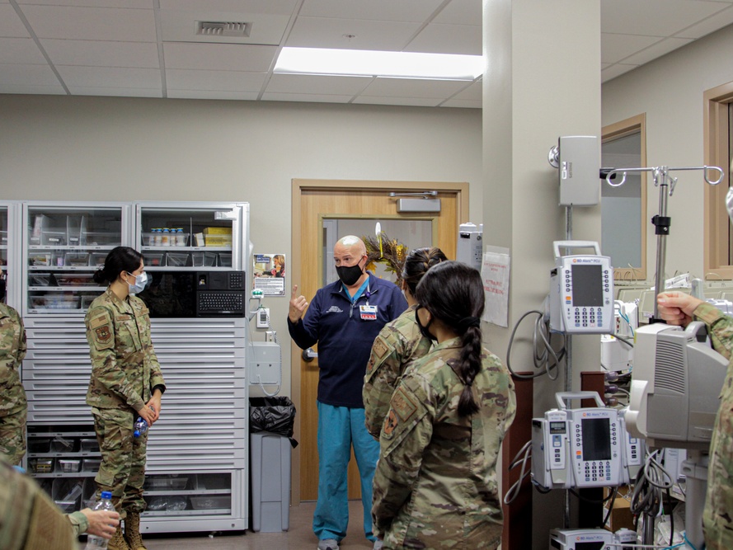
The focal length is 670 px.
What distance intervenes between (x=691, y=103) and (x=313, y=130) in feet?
8.47

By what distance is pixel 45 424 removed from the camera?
422 centimetres

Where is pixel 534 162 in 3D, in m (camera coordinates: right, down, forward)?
(0.71, -0.47, 2.83)

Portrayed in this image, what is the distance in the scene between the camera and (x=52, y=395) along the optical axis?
167 inches

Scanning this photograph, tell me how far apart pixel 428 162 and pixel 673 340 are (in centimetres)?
352

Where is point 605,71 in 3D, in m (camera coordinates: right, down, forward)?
(1.57, -1.34, 4.43)

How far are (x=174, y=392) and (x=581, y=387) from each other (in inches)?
102

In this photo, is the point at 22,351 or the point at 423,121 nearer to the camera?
the point at 22,351

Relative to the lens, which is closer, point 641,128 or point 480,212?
point 641,128

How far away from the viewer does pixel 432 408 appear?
170 cm

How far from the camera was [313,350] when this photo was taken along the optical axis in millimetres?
5046

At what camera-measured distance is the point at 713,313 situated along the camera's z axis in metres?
2.14

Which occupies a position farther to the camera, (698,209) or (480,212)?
(480,212)

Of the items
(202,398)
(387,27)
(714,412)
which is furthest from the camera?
(202,398)

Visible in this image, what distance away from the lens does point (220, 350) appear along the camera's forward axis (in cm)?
436

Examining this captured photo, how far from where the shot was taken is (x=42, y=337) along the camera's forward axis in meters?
4.25

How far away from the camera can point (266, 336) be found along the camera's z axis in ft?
16.2

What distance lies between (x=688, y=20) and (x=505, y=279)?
1.90 m

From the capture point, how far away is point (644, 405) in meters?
2.05

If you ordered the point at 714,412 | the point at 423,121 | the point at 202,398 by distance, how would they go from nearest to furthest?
the point at 714,412, the point at 202,398, the point at 423,121

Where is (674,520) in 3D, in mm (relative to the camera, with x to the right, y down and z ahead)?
(1311, 1047, 2885)

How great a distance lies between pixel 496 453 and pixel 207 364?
9.48 feet

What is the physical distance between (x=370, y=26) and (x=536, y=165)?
1379 millimetres
